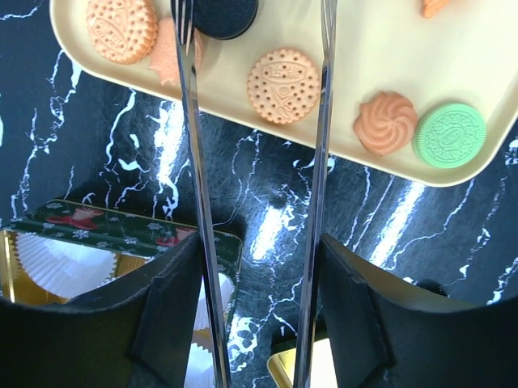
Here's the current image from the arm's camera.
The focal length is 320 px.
> I need to line up with the round orange cookie at column 284, row 85. How far sideways?
From here, 1.7 centimeters to the right.
> What's the horizontal offset of the green cookie at column 448, row 135 from the tool tip in this view?
My estimate is 12.8 centimeters to the right.
> The black cookie at column 226, row 15 within 21 centimeters of the fingers' ends? Return a boolean.
True
> Along the gripper's pointing direction, how far is the fingertip plane from the green cookie at column 448, row 135?
Around 8.7 centimeters to go.
> With 8 centimeters more along my pointing direction, would I still be short of the round orange cookie at column 284, row 85? Return a boolean.
True
